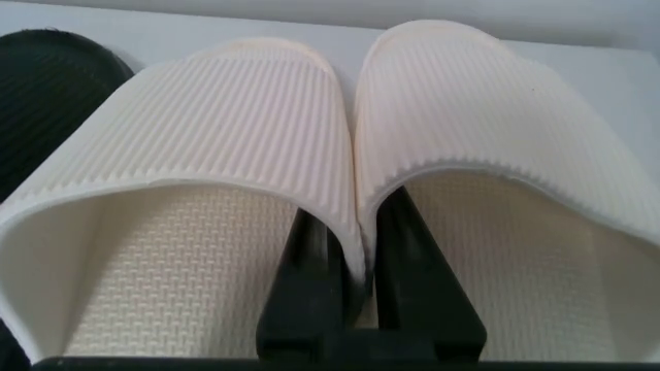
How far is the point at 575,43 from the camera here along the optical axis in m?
0.279
